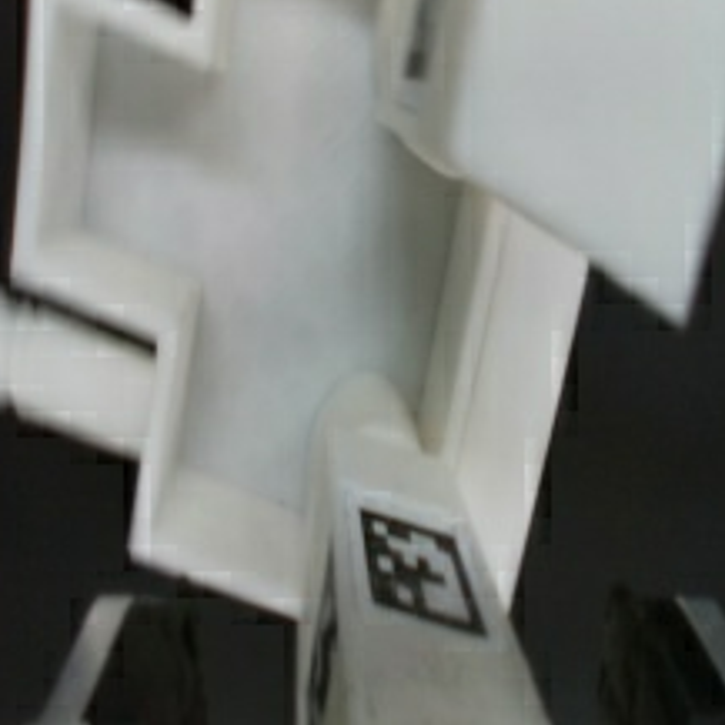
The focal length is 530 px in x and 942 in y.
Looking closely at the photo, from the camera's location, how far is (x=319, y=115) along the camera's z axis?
0.138 m

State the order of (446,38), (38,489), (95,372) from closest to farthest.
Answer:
(446,38) → (95,372) → (38,489)

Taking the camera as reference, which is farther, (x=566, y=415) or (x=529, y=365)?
(x=566, y=415)

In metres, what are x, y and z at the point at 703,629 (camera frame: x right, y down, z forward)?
(0.048, 0.021, 0.074)

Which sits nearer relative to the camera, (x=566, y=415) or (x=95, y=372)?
(x=95, y=372)

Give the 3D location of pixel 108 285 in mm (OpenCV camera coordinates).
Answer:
(-57, -10, 119)

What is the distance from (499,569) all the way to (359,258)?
0.059m

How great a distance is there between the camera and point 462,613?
90mm

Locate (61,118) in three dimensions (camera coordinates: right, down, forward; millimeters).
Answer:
(-66, -30, 117)

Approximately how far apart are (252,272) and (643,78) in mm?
105

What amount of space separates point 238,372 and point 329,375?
0.082ft

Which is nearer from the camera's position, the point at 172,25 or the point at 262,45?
the point at 172,25

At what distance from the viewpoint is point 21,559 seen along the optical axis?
0.497 ft

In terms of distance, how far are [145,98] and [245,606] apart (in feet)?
0.280

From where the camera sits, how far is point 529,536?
0.165 metres

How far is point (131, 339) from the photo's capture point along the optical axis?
14.2 cm

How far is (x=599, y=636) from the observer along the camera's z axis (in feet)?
0.567

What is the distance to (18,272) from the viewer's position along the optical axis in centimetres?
11.3

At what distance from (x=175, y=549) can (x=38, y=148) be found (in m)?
0.057

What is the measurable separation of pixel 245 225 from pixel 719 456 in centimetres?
15.1

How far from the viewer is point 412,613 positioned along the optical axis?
86mm

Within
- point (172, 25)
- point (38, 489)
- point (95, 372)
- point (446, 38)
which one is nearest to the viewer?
point (446, 38)

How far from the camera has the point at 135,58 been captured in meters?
0.132
